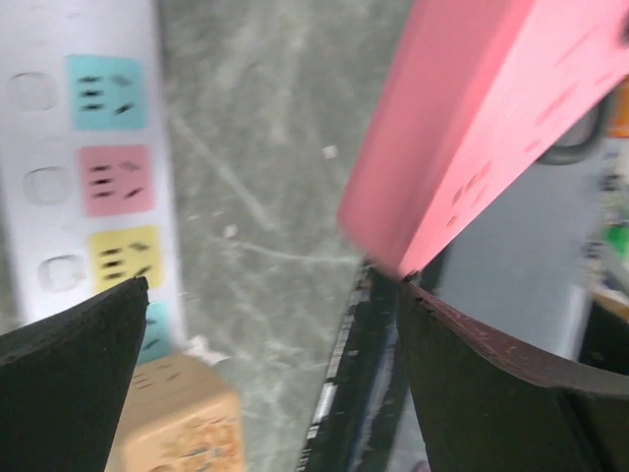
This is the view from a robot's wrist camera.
<question>On a mirror-reversed display of this view, which side of the pink power strip @ (507,64) would the white power strip @ (67,53) show up on, right or left?</question>
<answer>right</answer>
<question>If a banner gradually covered the image from the bottom up, which of the tan cube @ (180,428) or the pink power strip @ (507,64) would be hidden first?</question>
<answer>the tan cube</answer>
<question>Suppose the pink power strip @ (507,64) were placed in the white power strip @ (67,53)'s spot. Would it appear larger in the camera image than it does now?</question>
<answer>no</answer>
<question>Would the white power strip @ (67,53) need a longer hook than the pink power strip @ (507,64) to pull it in to the camera?</question>
<answer>yes</answer>
<question>Spin the picture half a turn in its own plane. Which side of the tan cube @ (180,428) is the pink power strip @ (507,64) on then, right or left?</question>
<answer>left</answer>
<question>Reading the scene right to left like a line of text, which comes first, the white power strip @ (67,53) or the tan cube @ (180,428)?</question>
<answer>the tan cube</answer>
